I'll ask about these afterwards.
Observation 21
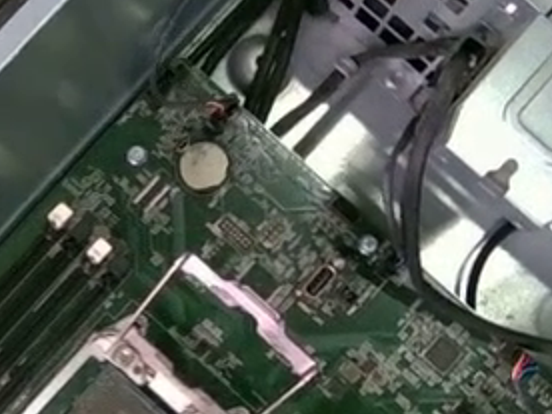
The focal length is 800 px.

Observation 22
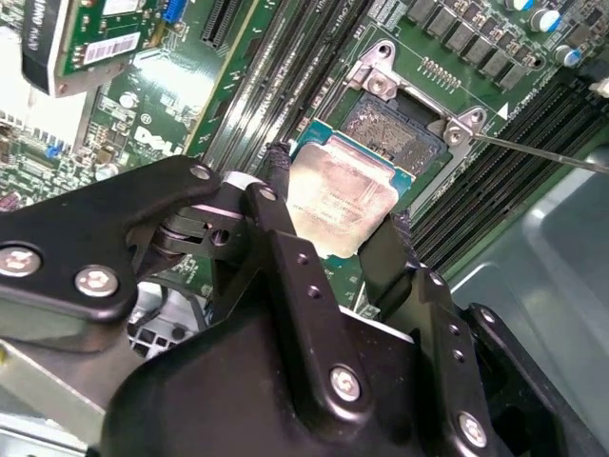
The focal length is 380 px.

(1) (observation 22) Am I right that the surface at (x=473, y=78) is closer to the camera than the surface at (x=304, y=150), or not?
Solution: No
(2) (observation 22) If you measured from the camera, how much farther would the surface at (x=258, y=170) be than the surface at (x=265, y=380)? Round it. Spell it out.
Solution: Fourteen centimetres
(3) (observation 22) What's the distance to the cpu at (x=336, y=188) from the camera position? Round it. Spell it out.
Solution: Fourteen centimetres
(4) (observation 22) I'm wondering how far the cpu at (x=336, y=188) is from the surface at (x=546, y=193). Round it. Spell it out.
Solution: Fourteen centimetres
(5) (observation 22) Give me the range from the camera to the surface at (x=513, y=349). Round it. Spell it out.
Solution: Ten centimetres
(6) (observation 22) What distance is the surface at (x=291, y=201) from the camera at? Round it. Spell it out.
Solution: Fourteen centimetres
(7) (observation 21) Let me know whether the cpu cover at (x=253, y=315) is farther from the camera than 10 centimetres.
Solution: Yes
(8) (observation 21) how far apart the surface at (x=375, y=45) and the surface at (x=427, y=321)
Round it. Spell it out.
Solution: Twelve centimetres
